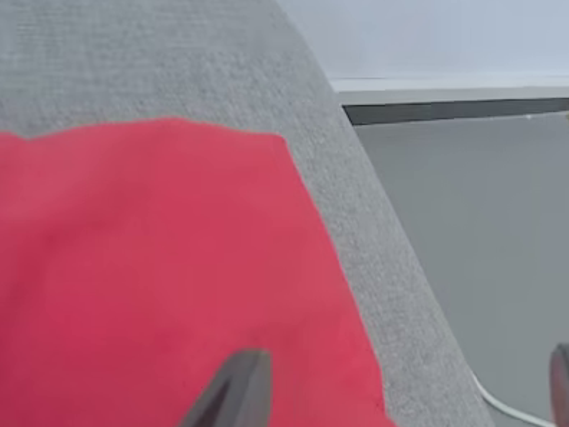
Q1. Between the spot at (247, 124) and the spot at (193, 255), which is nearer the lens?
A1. Comparing the spot at (193, 255) with the spot at (247, 124), the nearer to the camera is the spot at (193, 255).

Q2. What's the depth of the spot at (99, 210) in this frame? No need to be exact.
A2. Along the camera's viewing axis, the spot at (99, 210) is 19 cm out.

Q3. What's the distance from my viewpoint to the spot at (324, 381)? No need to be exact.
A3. The z-distance from the camera to the spot at (324, 381) is 19 cm.

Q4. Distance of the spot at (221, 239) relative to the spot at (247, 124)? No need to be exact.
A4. The spot at (247, 124) and the spot at (221, 239) sit about 8 cm from each other.

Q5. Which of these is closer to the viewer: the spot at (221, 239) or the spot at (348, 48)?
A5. Between the spot at (221, 239) and the spot at (348, 48), the one that comes first in depth is the spot at (221, 239).

